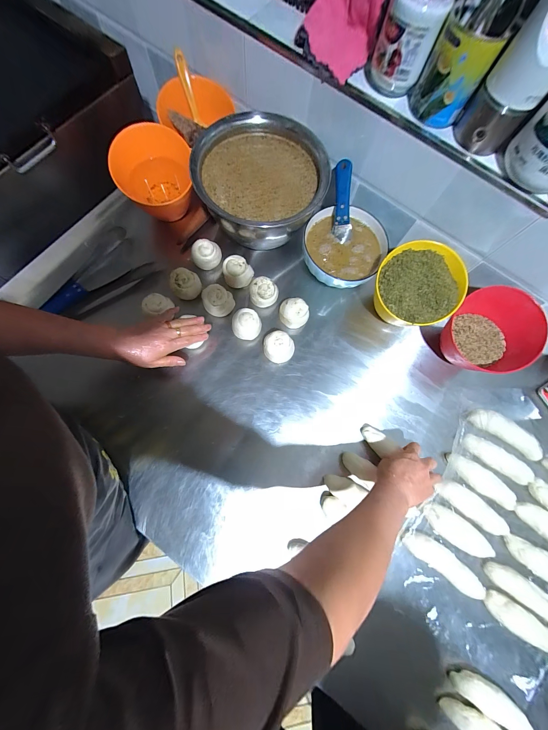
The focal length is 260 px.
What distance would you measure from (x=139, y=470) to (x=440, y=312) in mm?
641

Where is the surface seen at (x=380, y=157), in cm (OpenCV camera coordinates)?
(23.4, -45.5, 56.7)

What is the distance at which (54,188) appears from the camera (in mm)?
840

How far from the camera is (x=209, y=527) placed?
470mm

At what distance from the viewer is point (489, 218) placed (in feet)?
1.532

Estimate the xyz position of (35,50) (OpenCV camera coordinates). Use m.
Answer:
(-0.496, -0.656, 0.539)

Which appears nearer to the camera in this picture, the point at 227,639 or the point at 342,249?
the point at 227,639

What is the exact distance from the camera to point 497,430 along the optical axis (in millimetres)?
520

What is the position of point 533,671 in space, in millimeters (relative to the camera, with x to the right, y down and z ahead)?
(432, 511, 430)

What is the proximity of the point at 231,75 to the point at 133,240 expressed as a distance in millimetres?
410

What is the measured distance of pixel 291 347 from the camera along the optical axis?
525mm

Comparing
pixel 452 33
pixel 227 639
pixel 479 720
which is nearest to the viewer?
pixel 227 639

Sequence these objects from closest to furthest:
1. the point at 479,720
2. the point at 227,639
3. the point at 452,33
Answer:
the point at 227,639 < the point at 452,33 < the point at 479,720

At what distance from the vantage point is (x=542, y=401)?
56.3cm

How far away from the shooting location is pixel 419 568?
462 millimetres

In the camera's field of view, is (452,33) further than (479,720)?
No

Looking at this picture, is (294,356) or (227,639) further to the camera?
(294,356)

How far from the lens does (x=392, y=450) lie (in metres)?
0.486

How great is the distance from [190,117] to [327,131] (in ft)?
0.992

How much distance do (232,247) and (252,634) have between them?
63.6cm

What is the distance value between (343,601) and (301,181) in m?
0.656

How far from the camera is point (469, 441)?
0.511 metres

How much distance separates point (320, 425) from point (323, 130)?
0.662 meters
